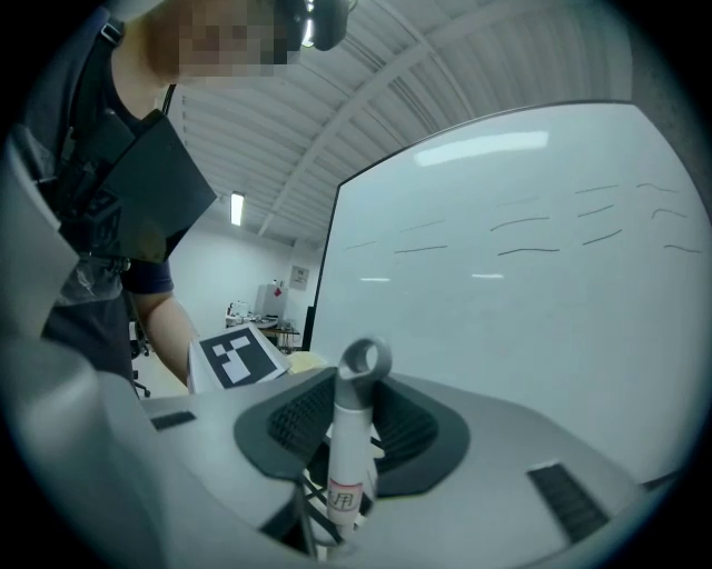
Point [273, 213] is how far from the camera? No need to be exact. 287 cm
Estimate the distance between the camera and point [224, 267]. No need to be exact. 325 cm
Estimate the camera's range to point [475, 375]. No need to be exact. 22 cm
What distance separates point [394, 200] from the camera? No need to be exact. 45 cm
Which is at less depth: point [280, 236] or point [279, 372]? point [279, 372]
How far is point [280, 236] to point [279, 372]? No need to be exact. 460 cm
Along the viewing direction, how far away is point [490, 251]? No need to be exact. 26 cm
How far off is point [394, 200] from point [273, 213]? No need to be exact. 312 cm
